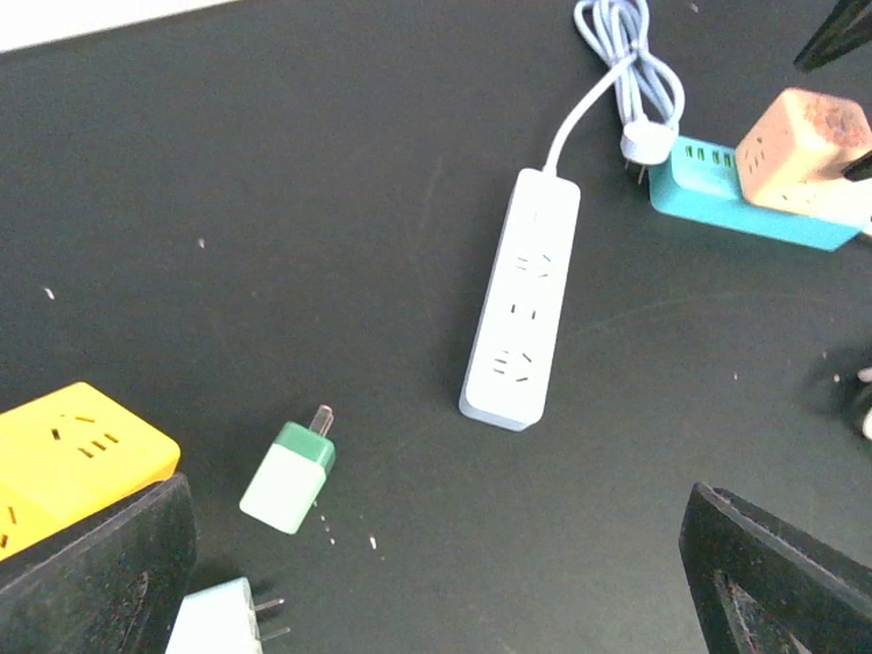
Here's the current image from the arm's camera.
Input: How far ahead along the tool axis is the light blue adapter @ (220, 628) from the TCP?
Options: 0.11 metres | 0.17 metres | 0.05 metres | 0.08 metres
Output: 0.08 metres
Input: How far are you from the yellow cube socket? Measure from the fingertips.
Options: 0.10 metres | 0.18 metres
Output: 0.18 metres
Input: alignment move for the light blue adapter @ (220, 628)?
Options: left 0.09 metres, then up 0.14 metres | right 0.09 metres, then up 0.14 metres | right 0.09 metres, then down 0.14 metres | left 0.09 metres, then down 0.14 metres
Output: left 0.09 metres, then down 0.14 metres
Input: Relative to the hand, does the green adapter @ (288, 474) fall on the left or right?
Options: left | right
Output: left
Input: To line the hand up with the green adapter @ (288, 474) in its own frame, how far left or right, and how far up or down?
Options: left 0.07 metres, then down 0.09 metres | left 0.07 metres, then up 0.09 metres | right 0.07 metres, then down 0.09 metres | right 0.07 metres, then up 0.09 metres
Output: left 0.07 metres, then down 0.09 metres
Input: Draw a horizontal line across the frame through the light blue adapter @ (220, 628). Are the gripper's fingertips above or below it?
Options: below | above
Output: above
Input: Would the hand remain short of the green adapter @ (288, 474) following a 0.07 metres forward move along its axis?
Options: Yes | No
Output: Yes
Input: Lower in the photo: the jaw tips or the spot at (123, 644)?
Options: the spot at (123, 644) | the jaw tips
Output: the spot at (123, 644)
